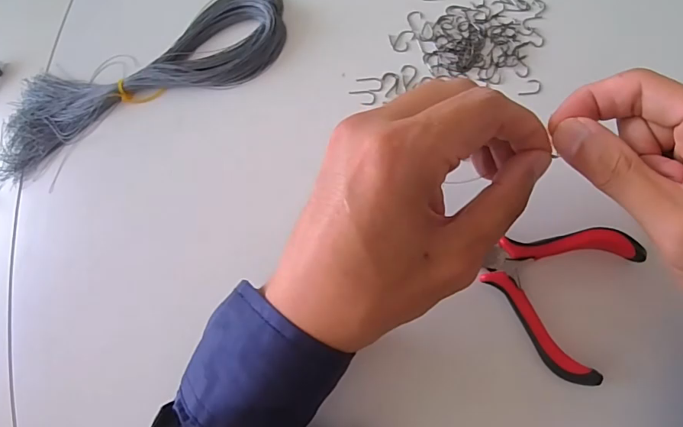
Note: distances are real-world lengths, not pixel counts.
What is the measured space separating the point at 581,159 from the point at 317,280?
0.371 feet

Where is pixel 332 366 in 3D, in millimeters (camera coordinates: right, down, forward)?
(-5, 64, 190)

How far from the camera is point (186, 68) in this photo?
0.995ft

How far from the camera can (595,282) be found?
22.1 cm

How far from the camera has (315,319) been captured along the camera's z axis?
0.172 m

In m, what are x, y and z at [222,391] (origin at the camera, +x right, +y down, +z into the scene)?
(-0.051, 0.071, 0.179)

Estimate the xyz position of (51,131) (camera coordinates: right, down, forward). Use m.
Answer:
(-0.236, -0.080, 0.328)

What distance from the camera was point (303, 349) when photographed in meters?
0.175

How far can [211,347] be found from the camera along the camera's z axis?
0.194m

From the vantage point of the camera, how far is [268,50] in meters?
0.297

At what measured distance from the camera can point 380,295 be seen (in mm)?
167

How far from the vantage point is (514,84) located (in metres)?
0.265

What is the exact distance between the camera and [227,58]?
29.9 centimetres
